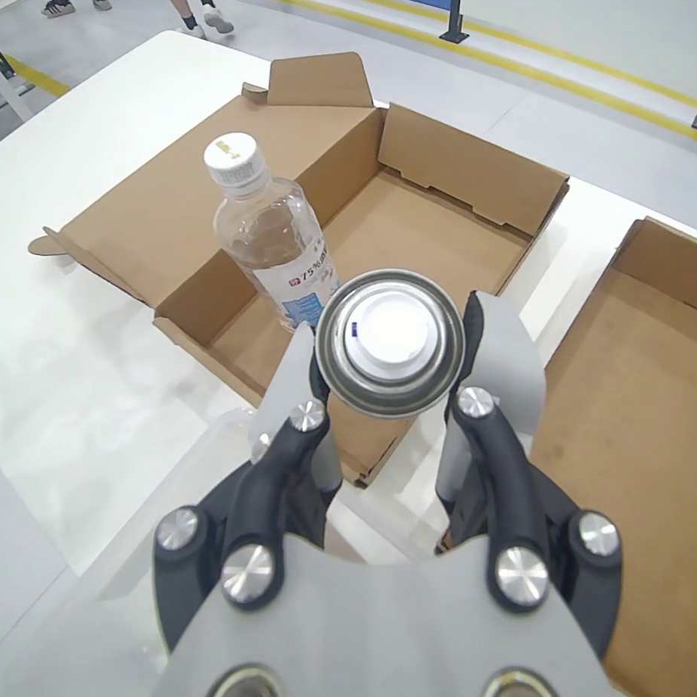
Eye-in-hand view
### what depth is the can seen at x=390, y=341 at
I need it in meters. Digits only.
0.086

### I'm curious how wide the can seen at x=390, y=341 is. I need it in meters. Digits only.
0.038

